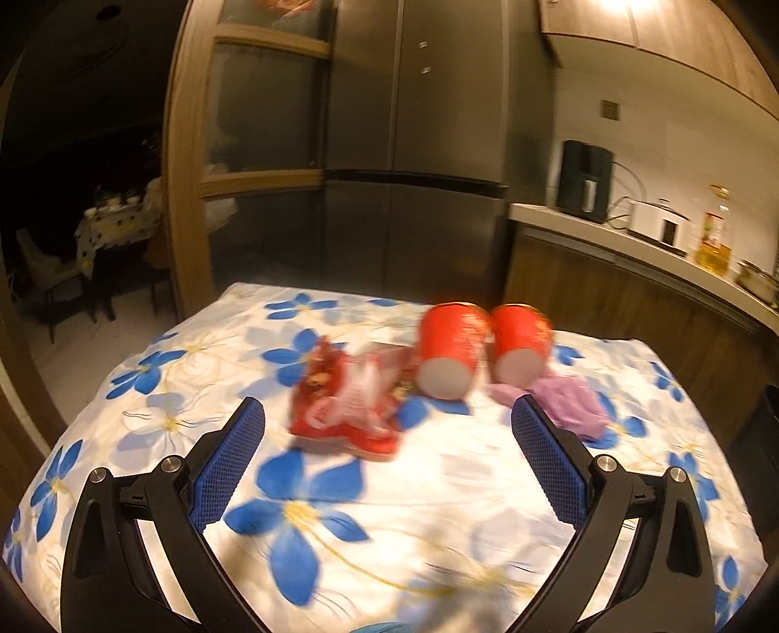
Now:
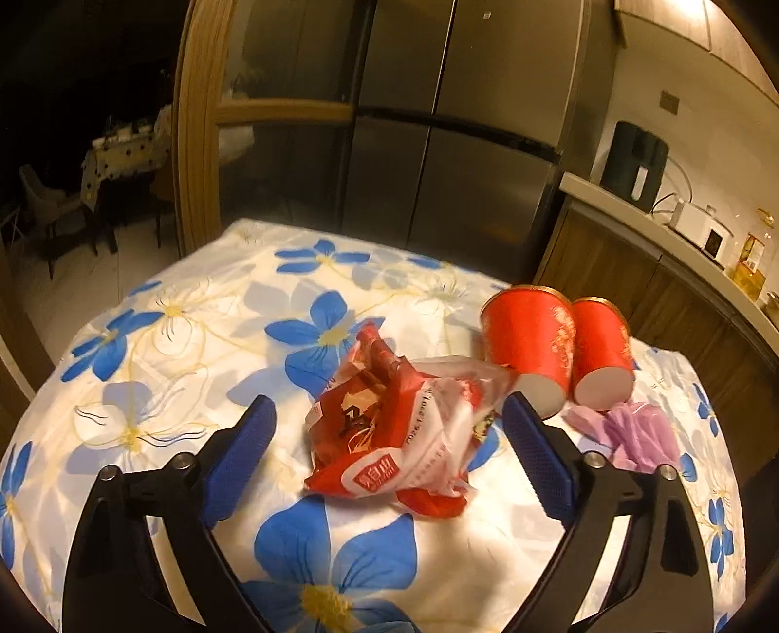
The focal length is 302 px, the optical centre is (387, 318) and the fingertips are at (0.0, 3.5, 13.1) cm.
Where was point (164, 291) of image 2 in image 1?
[182, 337]
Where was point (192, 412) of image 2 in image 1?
[214, 406]
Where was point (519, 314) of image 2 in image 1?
[436, 322]
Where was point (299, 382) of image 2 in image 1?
[286, 383]
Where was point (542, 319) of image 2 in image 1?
[452, 322]
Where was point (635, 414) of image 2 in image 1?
[554, 384]
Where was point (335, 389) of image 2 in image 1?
[305, 376]
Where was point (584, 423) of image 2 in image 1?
[504, 396]
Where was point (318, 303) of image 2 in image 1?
[299, 337]
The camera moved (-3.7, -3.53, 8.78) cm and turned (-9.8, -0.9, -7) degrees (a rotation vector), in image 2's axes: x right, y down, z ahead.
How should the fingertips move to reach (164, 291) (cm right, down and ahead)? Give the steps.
Same point in image 1: (182, 337)
Lens distortion: too large to triangulate
Depth ≈ 22.4 cm
Right of the camera ≈ -20.8 cm
Down from the camera ≈ -2.6 cm
From the fingertips = (right, down, depth) - fingertips = (-20.8, -2.6, 22.4) - (0.0, 3.5, 13.1) = (-20.8, -6.1, 9.3) cm
Between the fingers? no
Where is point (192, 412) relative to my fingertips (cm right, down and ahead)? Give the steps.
Same point in image 1: (214, 406)
Lens distortion: large, but it mostly cancels out here
With the camera's turn undone = (214, 406) rotated by (9.8, 0.9, 7) degrees = (219, 331)
Disparity in y = 331 - 412 = -81 px
Pixels from centre = 331 - 318 = 13 px
Depth = (focal length · move down - pixels from centre · move ahead) / disparity = (302 · (-3.53) - 13 · 8.78) / (-81) = (-1066.06 - 114.14) / (-81) = -1180.2 / (-81) = 14.6 cm
Right of the camera ≈ -11.7 cm
Down from the camera ≈ 5.6 cm
From the fingertips = (right, down, depth) - fingertips = (-11.7, 5.6, 14.6) - (0.0, 3.5, 13.1) = (-11.7, 2.1, 1.5) cm
Between the fingers? no
